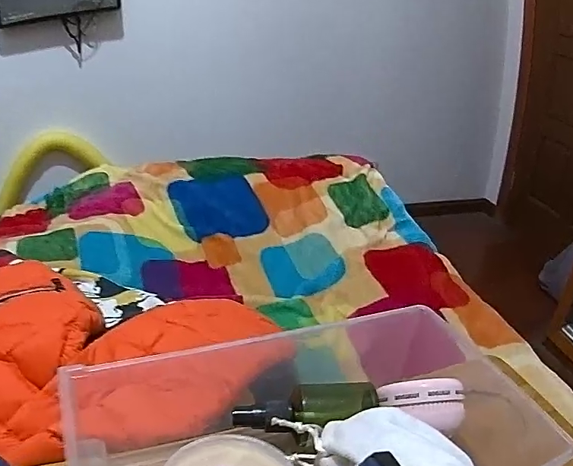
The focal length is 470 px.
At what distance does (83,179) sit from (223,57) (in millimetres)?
881

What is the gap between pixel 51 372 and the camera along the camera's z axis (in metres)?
0.328

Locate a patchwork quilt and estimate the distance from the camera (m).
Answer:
[263,236], 0.802 m

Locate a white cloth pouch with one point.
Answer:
(403,464)

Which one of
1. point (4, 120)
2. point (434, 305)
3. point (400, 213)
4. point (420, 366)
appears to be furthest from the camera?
point (4, 120)

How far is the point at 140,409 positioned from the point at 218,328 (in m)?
0.167

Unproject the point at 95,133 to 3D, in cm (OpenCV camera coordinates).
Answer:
(-64.8, -37.3, 152.6)

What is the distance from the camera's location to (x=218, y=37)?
1.579 m

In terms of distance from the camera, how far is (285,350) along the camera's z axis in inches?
11.23

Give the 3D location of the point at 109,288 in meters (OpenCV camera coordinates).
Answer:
(-0.228, 0.068, 0.571)

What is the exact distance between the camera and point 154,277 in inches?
27.86

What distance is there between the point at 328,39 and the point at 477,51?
2.820 ft

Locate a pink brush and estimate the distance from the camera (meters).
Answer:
[422,399], 0.260 meters

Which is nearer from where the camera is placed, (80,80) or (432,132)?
(80,80)

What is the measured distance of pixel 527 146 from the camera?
7.085ft

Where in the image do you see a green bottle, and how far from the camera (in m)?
(327, 403), 0.278 m

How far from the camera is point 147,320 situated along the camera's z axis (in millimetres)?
409

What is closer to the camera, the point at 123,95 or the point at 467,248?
the point at 123,95

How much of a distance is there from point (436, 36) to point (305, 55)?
0.690 meters

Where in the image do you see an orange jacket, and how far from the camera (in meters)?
[4, 372], 0.312 meters

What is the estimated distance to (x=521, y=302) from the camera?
5.696 ft

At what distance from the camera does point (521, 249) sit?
2.172m
